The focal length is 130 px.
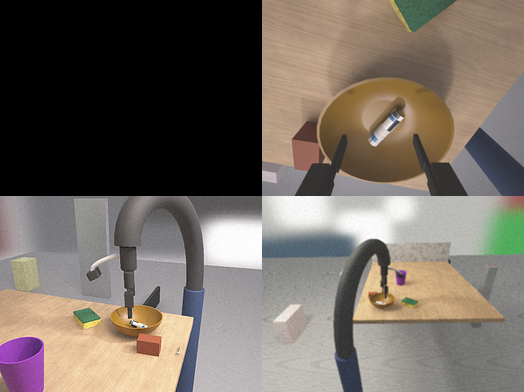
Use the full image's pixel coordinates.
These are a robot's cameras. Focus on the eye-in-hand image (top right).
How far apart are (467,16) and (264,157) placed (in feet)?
1.241

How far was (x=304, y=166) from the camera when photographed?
0.178m

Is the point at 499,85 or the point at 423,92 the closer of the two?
the point at 423,92

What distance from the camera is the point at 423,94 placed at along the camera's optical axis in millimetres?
157

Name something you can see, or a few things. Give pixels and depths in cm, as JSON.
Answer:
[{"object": "block", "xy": [306, 147], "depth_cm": 16.3}, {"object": "bowl", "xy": [398, 145], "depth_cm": 21.4}, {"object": "battery", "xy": [386, 127], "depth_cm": 18.2}]

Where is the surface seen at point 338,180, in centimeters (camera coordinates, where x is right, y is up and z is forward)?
(-68.1, -103.0, 157.7)

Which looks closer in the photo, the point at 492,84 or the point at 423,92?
the point at 423,92

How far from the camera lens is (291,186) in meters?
1.555

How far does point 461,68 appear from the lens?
0.181 metres

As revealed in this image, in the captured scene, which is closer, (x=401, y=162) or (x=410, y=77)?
(x=410, y=77)

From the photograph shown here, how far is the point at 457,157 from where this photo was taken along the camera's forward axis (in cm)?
156.0

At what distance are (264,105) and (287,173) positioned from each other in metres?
1.909

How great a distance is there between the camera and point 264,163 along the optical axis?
1.010 metres

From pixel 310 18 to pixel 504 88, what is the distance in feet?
0.859

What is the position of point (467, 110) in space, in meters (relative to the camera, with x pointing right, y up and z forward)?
(0.109, -0.019, 0.211)

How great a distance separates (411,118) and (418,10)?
135 millimetres

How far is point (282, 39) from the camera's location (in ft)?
0.462

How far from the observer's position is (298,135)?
0.164 m
